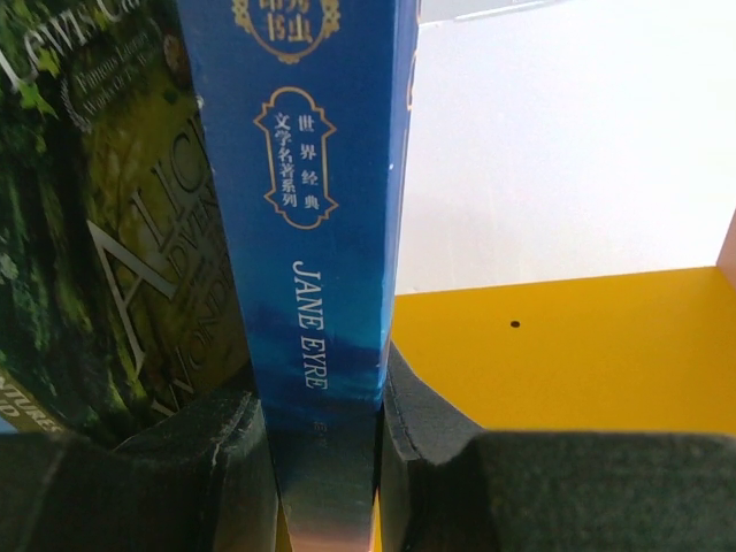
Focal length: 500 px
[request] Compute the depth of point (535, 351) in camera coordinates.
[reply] Approx. 288 mm
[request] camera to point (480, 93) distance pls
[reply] Approx. 561 mm
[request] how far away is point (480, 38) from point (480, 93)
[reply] Approx. 69 mm
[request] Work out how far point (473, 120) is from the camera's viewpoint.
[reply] Approx. 557 mm
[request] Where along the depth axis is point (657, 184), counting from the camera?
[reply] Approx. 511 mm
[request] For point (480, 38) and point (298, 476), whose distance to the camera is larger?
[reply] Point (480, 38)
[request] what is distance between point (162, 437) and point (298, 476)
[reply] Approx. 43 mm
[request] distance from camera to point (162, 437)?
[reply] Approx. 73 mm
